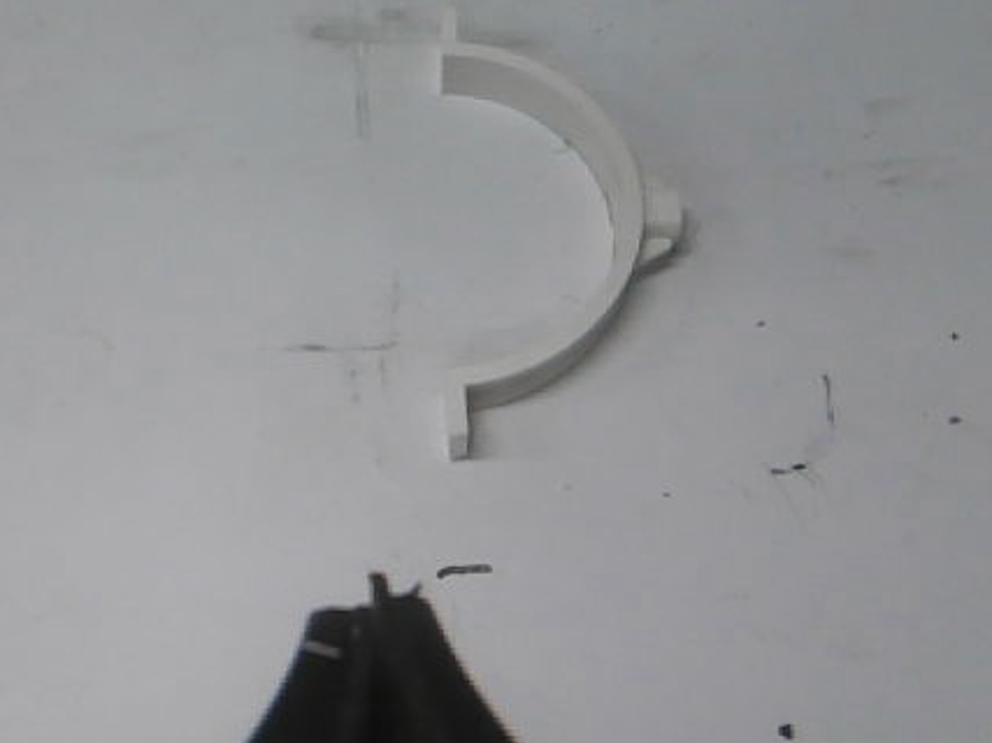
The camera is 32cm above the table.
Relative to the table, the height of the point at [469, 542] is 0cm.
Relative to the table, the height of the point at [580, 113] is 2cm.
